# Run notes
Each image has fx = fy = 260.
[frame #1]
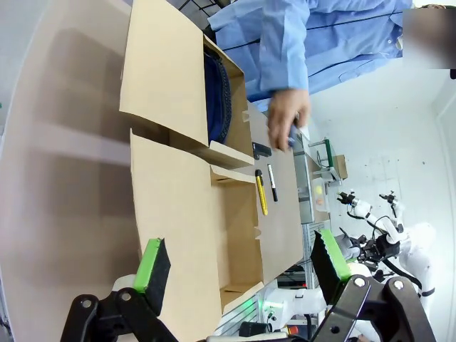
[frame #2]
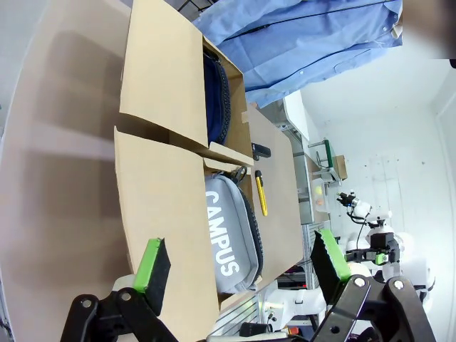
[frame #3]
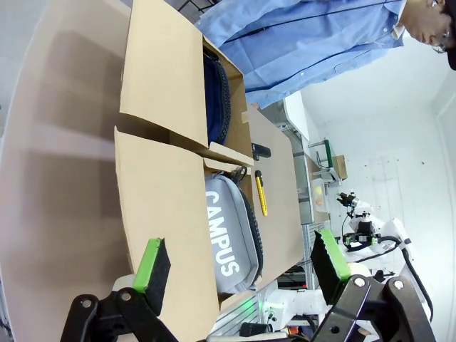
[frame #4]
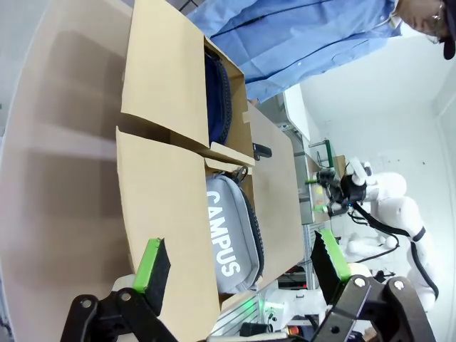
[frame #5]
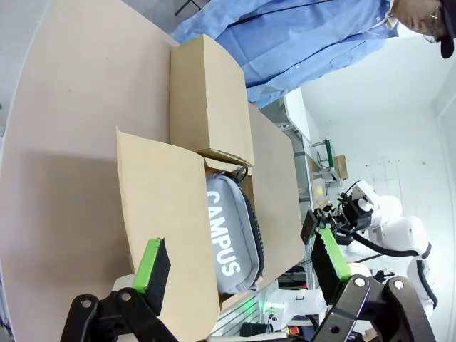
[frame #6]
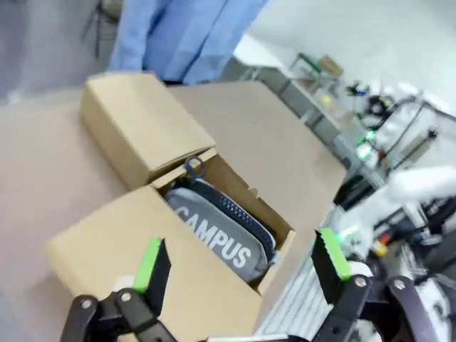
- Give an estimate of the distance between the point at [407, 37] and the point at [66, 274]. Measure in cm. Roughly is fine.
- 337cm
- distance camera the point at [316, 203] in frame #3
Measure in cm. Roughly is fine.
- 220cm
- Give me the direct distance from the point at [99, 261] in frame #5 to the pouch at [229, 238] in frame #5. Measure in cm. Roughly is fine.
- 20cm
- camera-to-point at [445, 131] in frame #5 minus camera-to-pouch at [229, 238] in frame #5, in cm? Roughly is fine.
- 191cm
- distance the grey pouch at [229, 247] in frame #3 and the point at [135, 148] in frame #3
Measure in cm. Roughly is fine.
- 24cm
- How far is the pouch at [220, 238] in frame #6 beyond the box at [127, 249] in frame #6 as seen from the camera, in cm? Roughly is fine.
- 11cm
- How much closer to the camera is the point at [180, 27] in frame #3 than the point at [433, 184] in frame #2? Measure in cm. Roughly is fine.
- 206cm
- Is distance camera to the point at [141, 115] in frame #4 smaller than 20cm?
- no
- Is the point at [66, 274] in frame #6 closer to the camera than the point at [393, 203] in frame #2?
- yes
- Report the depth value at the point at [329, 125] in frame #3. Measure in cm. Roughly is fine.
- 337cm
